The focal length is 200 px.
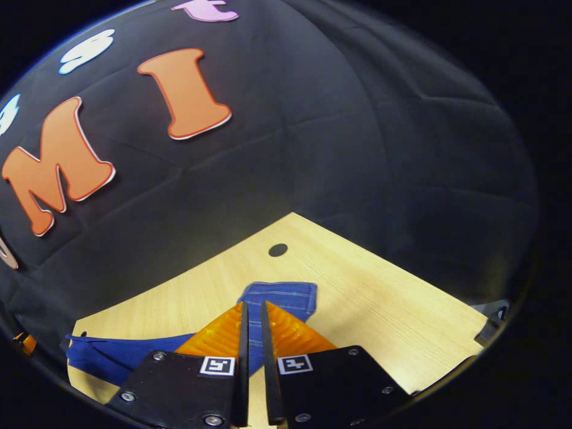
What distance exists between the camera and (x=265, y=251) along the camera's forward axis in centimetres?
41.9

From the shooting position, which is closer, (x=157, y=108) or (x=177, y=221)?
(x=157, y=108)

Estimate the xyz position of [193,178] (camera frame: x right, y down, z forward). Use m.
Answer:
(-0.196, -0.091, 0.380)

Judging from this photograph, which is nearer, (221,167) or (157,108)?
(157,108)

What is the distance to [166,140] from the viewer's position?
307 mm

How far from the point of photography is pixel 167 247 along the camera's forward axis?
15.89 inches

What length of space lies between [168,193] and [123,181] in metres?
0.108

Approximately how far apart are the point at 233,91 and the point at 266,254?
409 millimetres

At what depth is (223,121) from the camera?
0.354 m

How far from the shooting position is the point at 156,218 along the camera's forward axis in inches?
14.43

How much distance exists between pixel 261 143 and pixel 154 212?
306 millimetres

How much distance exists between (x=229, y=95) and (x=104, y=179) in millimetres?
330

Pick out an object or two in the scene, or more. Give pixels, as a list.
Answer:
- jeans [124, 359]

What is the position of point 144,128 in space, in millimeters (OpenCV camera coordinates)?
(-260, -197, 266)

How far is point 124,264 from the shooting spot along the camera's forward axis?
0.349m

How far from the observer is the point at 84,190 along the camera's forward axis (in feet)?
0.773

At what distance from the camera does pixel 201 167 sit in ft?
1.238
